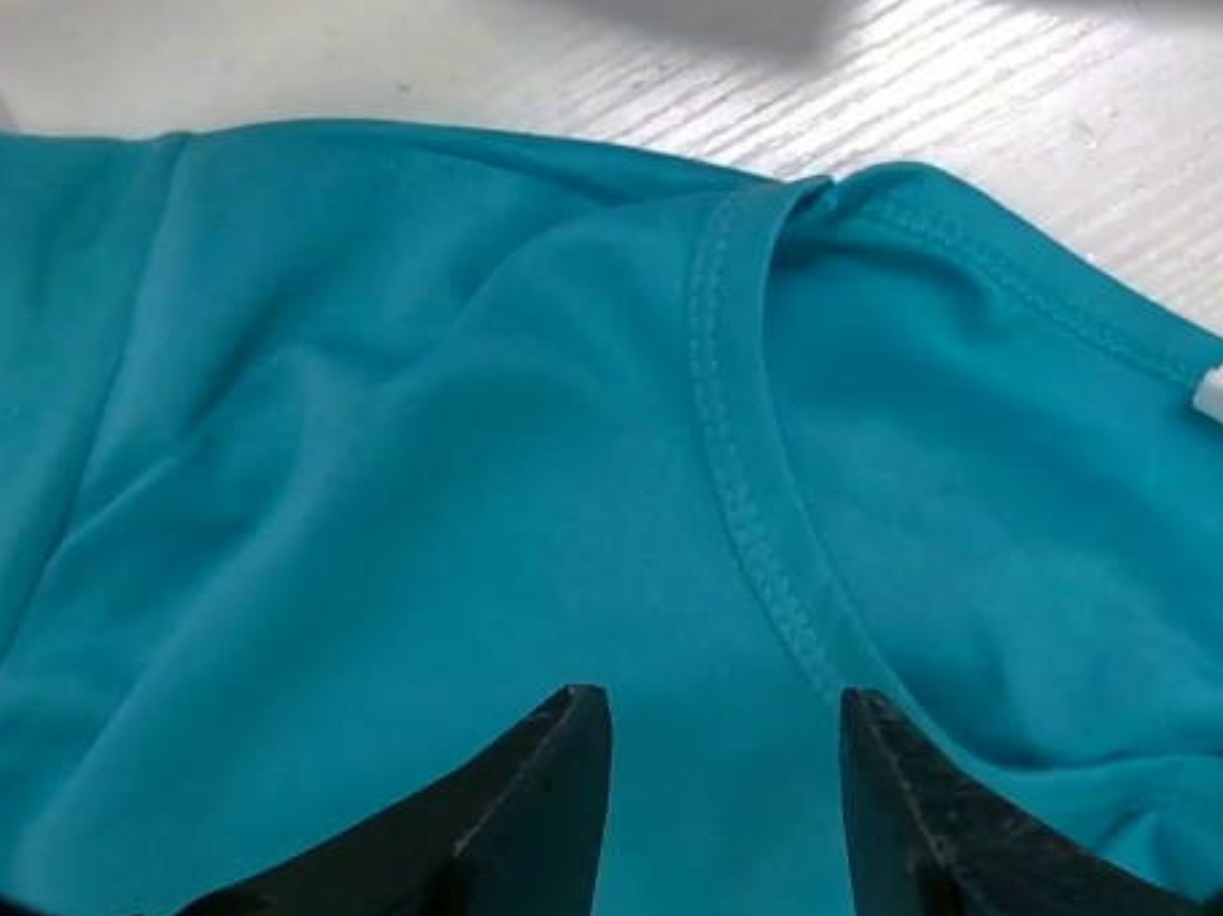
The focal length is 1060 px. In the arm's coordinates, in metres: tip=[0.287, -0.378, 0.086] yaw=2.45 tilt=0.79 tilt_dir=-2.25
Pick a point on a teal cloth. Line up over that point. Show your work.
Teal cloth: at (316, 443)
Where the gripper would land: (730, 656)
Error right in the picture ≈ -0.072 m
Error up in the picture ≈ 0.039 m
Picture right, in the arm's axes = (cos(yaw), sin(yaw)) = (cos(2.45), sin(2.45)) = (-0.770, 0.638)
Picture up, in the arm's axes = (-sin(yaw), cos(yaw)) = (-0.638, -0.770)
Move = error right × picture right + error up × picture up = -0.072 × (-0.770, 0.638) + 0.039 × (-0.638, -0.770) = (0.031, -0.076) m
Goal = tip + move = (0.287, -0.378) + (0.031, -0.076) = (0.318, -0.454) m
Length of the move = √(0.031² + (-0.076)²) = 0.082 m
Lined up before moving (within 0.02 m)? 0.082 ≥ 0.02, so no
